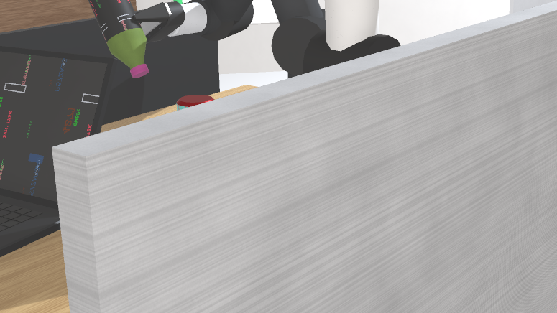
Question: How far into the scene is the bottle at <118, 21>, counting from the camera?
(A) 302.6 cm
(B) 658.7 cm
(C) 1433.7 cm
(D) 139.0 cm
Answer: D

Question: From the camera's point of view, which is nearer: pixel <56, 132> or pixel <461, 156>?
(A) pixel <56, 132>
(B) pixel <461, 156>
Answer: B

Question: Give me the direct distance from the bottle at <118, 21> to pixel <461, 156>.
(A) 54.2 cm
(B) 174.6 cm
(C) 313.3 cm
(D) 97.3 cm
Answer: D

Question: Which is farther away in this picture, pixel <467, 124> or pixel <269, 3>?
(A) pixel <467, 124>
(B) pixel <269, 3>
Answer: B

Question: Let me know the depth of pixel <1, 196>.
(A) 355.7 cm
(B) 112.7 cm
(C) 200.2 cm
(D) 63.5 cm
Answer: B

